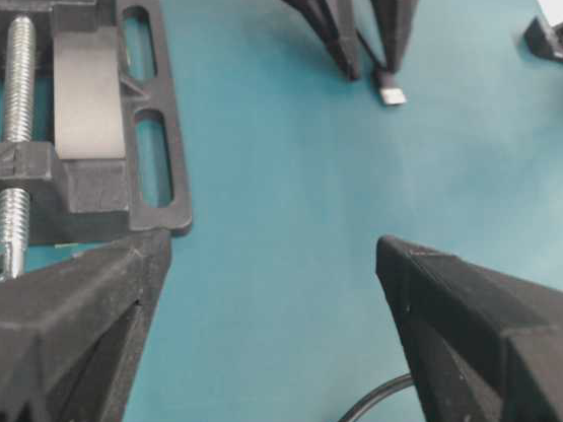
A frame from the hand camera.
The real-world distance between point <559, 284> and point <226, 240> is approximately 199 mm.
From where the picture was taken, point <226, 240> is about 351 mm away.
The distance from the camera to point <323, 388> is 316 mm.
Between point <323, 388> and point <209, 391>, the distance is 56 mm.
In the depth comparison of point <152, 187> and point <178, 51>, the closer one is point <152, 187>.
